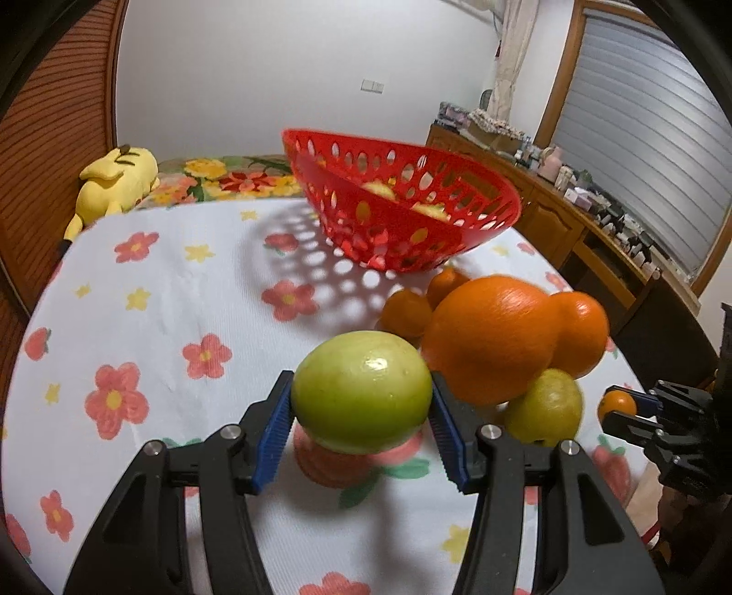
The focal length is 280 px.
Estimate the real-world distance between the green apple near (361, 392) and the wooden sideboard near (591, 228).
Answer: 1.434 m
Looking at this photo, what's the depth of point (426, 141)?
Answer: 2.034 m
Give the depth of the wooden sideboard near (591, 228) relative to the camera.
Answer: 0.967 m
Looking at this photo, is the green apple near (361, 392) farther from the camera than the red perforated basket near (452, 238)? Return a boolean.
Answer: False
